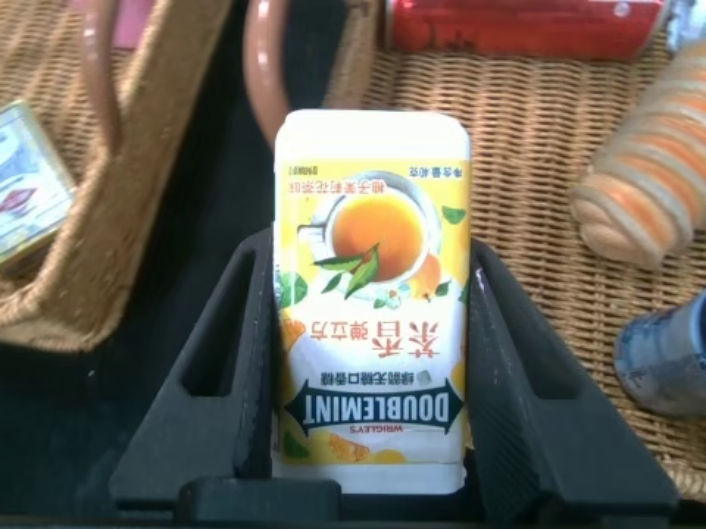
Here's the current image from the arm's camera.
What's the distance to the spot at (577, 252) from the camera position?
About 26.6 centimeters from the camera.
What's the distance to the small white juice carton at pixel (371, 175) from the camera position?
About 9.6 centimeters from the camera.
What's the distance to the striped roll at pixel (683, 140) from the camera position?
About 23.8 centimeters from the camera.
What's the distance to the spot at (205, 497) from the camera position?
About 5.9 centimeters from the camera.
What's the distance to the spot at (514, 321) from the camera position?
About 9.4 centimeters from the camera.
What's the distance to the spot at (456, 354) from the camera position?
About 9.8 centimeters from the camera.
